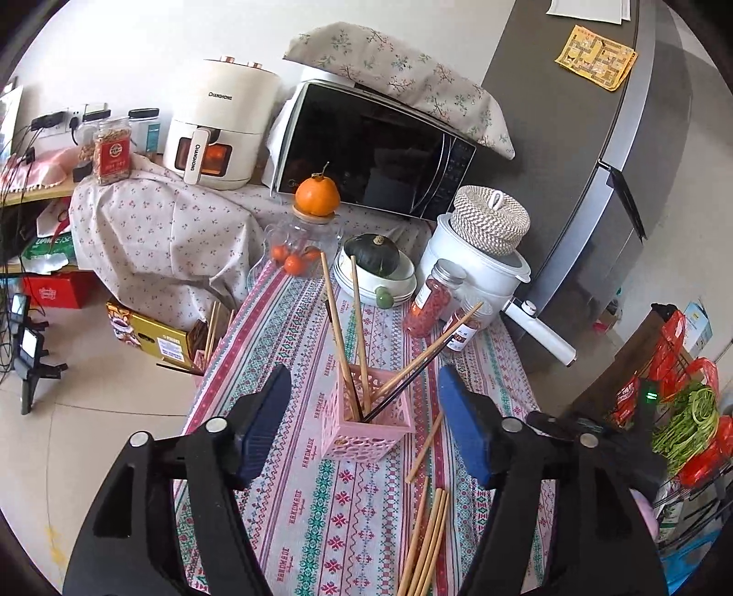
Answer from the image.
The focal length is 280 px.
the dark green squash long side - 10.9 cm
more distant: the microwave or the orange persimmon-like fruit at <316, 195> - the microwave
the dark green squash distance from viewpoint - 53.0 cm
